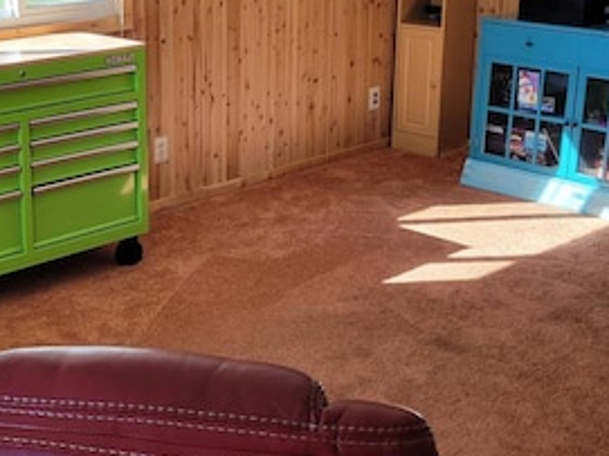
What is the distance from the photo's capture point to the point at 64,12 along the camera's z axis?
4123 millimetres

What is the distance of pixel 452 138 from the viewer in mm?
5802

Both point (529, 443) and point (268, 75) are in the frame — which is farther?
point (268, 75)

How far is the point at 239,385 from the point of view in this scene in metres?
0.92

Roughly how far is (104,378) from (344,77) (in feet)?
15.5

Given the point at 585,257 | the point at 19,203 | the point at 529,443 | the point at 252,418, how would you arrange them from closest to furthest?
the point at 252,418
the point at 529,443
the point at 19,203
the point at 585,257

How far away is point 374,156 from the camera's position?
5.73 m

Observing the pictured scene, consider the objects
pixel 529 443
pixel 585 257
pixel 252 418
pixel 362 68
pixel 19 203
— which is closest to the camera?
pixel 252 418

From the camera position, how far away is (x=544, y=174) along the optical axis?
5.02 meters

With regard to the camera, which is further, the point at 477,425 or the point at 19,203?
the point at 19,203

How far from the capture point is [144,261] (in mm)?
4171

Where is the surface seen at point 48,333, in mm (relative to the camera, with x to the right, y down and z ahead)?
(-882, 366, 3496)

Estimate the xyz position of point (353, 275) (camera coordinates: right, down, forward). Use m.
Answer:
(0.19, 0.18, 4.11)

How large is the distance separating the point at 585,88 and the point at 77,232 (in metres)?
2.40

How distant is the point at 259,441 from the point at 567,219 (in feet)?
13.6

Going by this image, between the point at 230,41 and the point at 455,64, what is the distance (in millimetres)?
1393

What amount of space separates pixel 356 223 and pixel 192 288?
1.03 metres

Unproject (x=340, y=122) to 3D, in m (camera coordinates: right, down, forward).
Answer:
(0.19, -0.58, 5.61)

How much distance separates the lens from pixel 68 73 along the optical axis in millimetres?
3676

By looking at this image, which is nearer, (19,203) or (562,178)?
(19,203)

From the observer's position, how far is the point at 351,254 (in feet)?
14.2

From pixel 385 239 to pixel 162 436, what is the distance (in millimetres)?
3652

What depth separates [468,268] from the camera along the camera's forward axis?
422 centimetres
